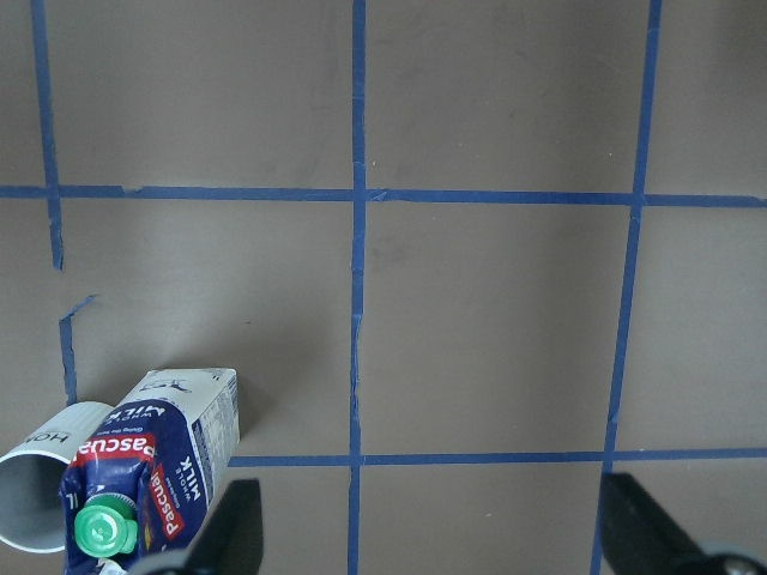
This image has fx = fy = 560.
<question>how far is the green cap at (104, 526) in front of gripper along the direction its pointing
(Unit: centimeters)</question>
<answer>roughly 12.3 centimeters</answer>
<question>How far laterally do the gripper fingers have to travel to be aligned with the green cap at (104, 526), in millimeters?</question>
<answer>160 millimeters left</answer>
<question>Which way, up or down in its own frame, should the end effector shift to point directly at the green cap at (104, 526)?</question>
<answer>down</answer>
